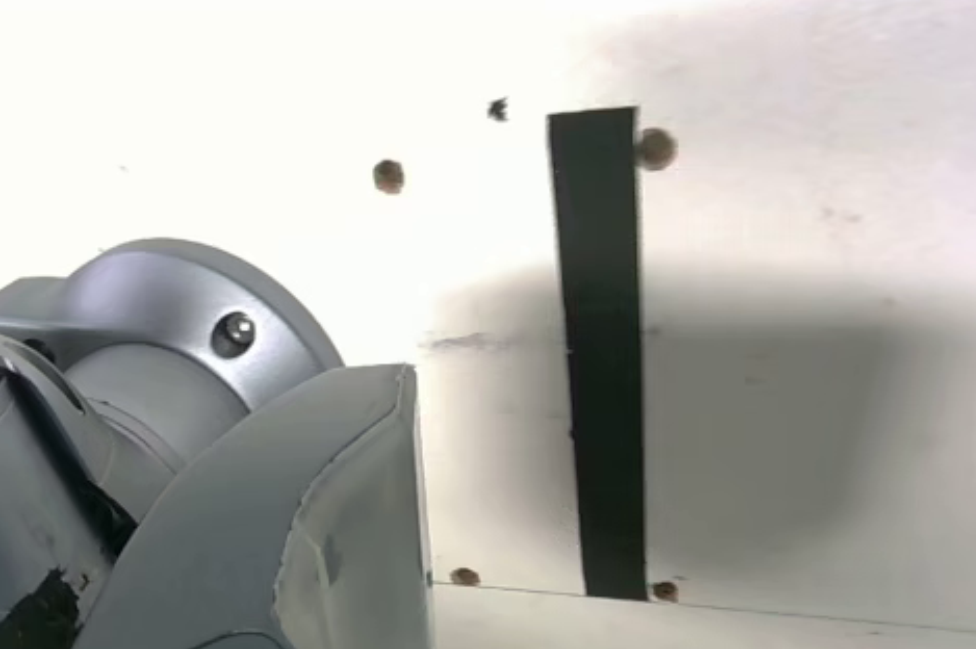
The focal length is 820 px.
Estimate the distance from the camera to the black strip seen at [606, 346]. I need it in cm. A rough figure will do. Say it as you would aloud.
Twenty-one centimetres.

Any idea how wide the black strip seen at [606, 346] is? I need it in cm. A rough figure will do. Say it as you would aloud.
Two centimetres.

